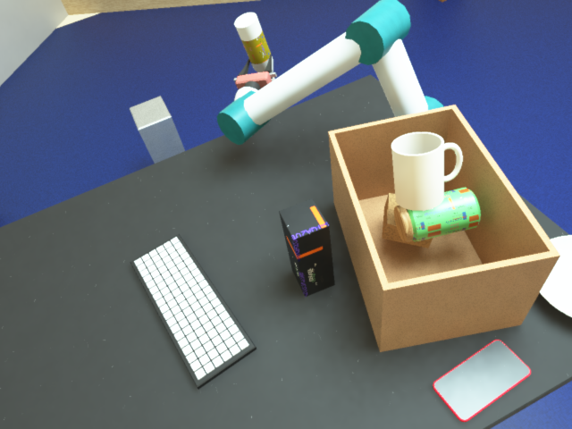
Query: Say whether the bottle at (x=254, y=41) sits closer to the lens than the box at (x=308, y=246) does.
A: Yes B: No
Result: B
Query: What's the 3D distance the box at (x=308, y=246) to the bottle at (x=254, y=41)?
A: 63 cm B: 117 cm C: 220 cm
Result: A
Query: How far is the phone at (x=481, y=380) from me, looking through this camera?
A: 43 cm B: 76 cm
Result: B
